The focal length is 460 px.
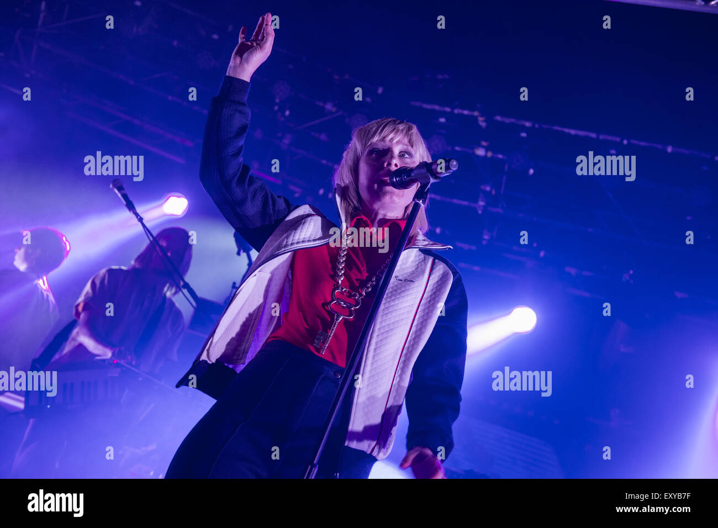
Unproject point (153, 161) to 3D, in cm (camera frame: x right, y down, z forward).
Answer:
(-229, -114, 515)

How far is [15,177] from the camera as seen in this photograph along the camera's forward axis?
4727 mm

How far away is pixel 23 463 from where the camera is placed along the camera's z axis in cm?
356

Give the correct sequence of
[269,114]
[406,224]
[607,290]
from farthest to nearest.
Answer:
[607,290], [269,114], [406,224]

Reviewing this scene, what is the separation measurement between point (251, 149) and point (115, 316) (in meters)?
2.22

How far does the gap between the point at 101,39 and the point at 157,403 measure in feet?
11.7

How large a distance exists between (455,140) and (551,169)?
1.10 m

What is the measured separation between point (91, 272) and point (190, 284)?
1116 mm

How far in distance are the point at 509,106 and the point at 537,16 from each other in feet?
2.70

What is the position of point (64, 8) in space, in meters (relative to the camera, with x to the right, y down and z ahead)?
(-2.87, -2.49, 4.51)

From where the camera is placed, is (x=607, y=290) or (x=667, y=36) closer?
(x=667, y=36)

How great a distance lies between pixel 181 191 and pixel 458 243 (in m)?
3.33

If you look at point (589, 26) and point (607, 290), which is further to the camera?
point (607, 290)

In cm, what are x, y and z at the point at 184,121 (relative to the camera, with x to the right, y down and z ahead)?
(-190, -155, 505)

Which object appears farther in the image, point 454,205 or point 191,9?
point 454,205

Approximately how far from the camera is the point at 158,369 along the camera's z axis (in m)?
4.51

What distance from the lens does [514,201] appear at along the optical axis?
5242mm

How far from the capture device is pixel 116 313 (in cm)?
430

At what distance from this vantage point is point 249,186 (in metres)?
1.77

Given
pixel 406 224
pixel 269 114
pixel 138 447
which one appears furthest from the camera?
pixel 269 114

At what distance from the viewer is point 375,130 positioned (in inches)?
86.1

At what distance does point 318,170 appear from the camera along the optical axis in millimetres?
5148

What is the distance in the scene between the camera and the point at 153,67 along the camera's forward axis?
4.71 metres
